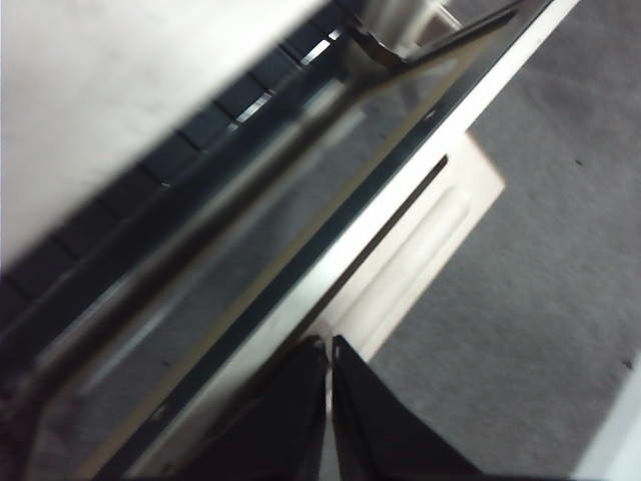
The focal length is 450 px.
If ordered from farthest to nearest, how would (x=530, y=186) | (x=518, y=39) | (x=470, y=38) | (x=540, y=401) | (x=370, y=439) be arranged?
(x=530, y=186)
(x=540, y=401)
(x=470, y=38)
(x=518, y=39)
(x=370, y=439)

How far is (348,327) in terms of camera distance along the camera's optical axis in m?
0.131

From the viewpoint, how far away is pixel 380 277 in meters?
0.134

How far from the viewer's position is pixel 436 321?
1.033 ft

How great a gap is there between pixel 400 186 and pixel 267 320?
0.043m

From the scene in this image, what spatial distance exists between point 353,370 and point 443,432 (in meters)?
0.238

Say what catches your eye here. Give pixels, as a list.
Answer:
- tilted glass door (249,252)

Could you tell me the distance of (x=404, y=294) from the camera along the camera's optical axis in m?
0.141

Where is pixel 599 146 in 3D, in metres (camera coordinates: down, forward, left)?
(-0.076, 0.370, -0.220)

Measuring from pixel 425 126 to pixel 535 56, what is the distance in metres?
0.324

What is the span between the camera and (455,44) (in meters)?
0.187

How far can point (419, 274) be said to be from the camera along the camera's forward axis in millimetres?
143

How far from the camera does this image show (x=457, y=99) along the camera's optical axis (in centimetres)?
11.4

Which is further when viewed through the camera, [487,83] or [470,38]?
[470,38]

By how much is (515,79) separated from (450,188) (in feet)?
0.908

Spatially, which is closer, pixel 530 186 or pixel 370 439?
pixel 370 439

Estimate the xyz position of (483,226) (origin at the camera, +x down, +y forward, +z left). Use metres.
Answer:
(-0.010, 0.336, -0.114)

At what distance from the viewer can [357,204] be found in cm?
10.7
